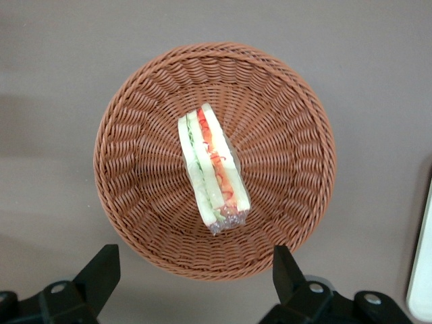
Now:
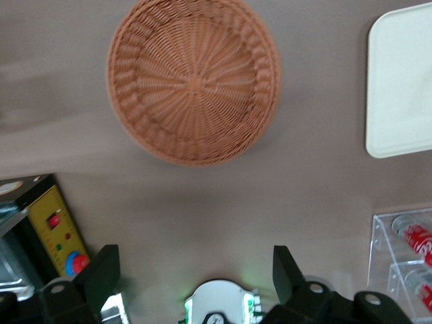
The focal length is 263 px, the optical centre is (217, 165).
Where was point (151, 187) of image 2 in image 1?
hidden
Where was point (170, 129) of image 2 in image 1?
[162, 213]
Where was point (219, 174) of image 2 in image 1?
[209, 289]
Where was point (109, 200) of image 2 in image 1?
[38, 288]
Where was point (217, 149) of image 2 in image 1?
[219, 258]
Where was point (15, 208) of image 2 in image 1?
out of view
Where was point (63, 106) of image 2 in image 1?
[26, 142]
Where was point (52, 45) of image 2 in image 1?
[44, 66]
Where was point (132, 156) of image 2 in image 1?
[96, 234]
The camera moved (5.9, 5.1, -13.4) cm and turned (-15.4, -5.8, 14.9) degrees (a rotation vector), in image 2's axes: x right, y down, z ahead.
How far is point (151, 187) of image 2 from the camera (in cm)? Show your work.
In image 1: hidden, so can't triangulate
Depth by eye ~ 58.5 cm
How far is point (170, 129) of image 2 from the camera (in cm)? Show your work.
In image 1: (162, 213)
Lens distortion: small
Without the rotation = (162, 213) rotated by (15.4, 5.8, -14.9) degrees = (195, 151)
Shift in x = 195 - 170 = 25 px
Pixels from centre = 195 - 217 = -22 px
Depth = (focal length * move right - pixels from centre * move ahead) / shift = (263 * 5.9 - (-22) * (-13.4)) / 25 = (1551.7 - 294.8) / 25 = 1256.9 / 25 = 50.3 cm
